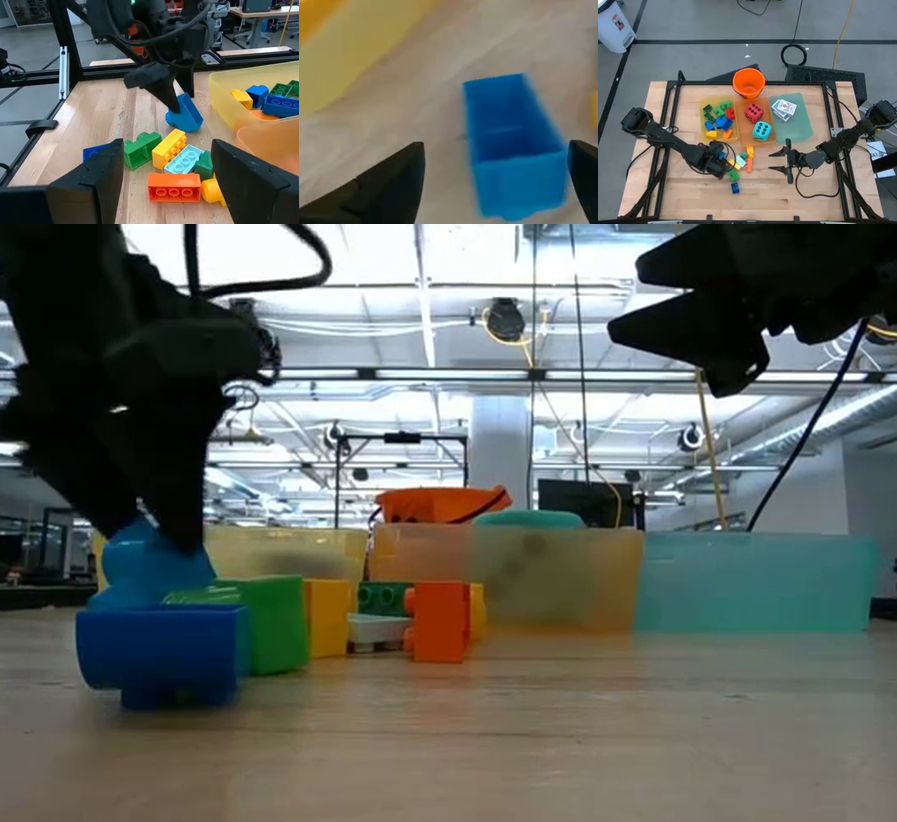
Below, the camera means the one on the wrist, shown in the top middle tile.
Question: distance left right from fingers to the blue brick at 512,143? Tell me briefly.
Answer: About 0.012 m to the right, I think.

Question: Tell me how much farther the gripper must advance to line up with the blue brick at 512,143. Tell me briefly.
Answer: 0.031 m or so.

